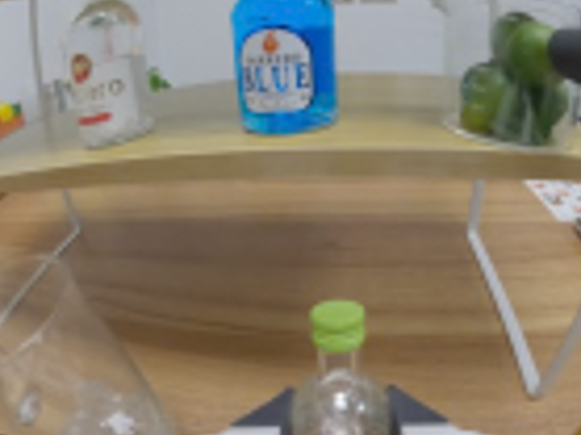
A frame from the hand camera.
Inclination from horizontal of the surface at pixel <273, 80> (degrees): 89 degrees
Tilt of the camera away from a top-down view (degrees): 61 degrees
